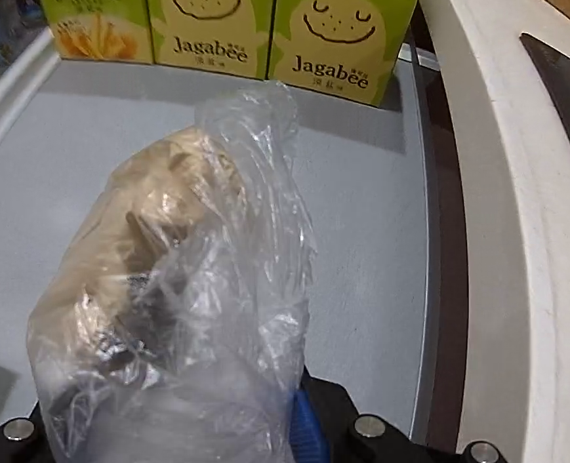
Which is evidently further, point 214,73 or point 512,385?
point 214,73

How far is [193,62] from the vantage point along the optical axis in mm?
328

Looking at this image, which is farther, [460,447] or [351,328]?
[351,328]

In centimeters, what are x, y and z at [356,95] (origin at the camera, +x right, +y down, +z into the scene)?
(6.5, -11.6, 33.3)

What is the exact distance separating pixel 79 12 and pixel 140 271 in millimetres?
320

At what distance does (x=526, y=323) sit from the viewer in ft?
0.391

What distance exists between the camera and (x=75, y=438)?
6.2 cm

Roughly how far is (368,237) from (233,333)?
0.648 ft

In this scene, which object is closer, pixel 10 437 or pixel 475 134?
pixel 10 437

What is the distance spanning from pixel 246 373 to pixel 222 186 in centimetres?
4.2

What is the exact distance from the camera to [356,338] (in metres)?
0.232

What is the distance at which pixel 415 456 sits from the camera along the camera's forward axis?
2.77 inches

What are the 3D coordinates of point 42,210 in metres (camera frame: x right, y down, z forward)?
(-0.165, -0.016, 0.243)

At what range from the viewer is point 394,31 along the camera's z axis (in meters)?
0.272

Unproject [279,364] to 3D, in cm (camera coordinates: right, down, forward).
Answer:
(-0.1, 3.1, 9.2)

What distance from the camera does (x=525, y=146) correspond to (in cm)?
16.4

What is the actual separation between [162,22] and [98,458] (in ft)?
1.060

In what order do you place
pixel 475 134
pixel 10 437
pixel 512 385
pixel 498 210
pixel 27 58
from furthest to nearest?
pixel 27 58, pixel 475 134, pixel 498 210, pixel 512 385, pixel 10 437

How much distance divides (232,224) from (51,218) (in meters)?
0.210

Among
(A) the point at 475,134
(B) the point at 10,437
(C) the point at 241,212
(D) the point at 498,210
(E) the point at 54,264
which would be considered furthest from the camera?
(E) the point at 54,264

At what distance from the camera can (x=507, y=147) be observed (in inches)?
6.28

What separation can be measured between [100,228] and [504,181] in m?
0.157

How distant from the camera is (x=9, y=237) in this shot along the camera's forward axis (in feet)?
0.749
